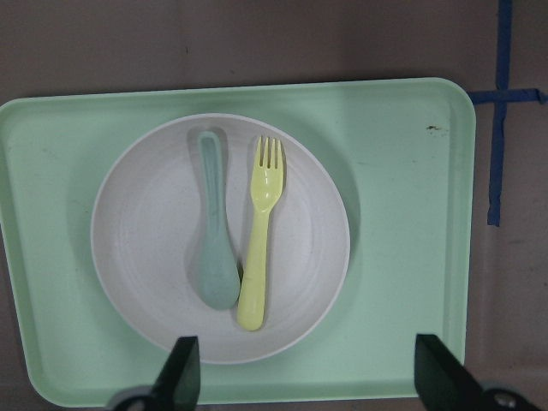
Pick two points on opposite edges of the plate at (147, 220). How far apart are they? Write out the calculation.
Actual span ≈ 19.8 cm
Edge pixels: (96, 197), (344, 278)
Apparent span = √((344 - 96)² + (278 - 197)²) = 261 px
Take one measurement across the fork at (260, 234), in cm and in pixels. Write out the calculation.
Actual span ≈ 15.9 cm
Edge pixels: (251, 330), (271, 138)
Apparent span = √((271 - 251)² + (330 - 138)²) = 193 px
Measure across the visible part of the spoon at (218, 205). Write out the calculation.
Actual span ≈ 14.1 cm
Edge pixels: (218, 139), (219, 309)
Apparent span = √((219 - 218)² + (309 - 139)²) = 170 px
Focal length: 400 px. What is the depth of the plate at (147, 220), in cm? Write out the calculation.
Depth = focal length · actual span / apparent span = 400 · 19.8 / 261 = 30.3 cm
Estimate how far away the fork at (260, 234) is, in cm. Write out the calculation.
Depth = focal length · actual span / apparent span = 400 · 15.9 / 193 = 33.0 cm
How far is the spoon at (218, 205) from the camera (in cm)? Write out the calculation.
Depth = focal length · actual span / apparent span = 400 · 14.1 / 170 = 33.2 cm
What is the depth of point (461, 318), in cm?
33.8
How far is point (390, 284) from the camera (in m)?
0.334
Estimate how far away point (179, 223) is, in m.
0.323
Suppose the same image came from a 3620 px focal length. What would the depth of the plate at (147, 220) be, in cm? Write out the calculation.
Depth = focal length · actual span / apparent span = 3620 · 19.8 / 261 = 274.6 cm
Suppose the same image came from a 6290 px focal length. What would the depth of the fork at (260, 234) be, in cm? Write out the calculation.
Depth = focal length · actual span / apparent span = 6290 · 15.9 / 193 = 518.2 cm
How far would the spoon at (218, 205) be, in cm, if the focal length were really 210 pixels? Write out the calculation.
Depth = focal length · actual span / apparent span = 210 · 14.1 / 170 = 17.4 cm
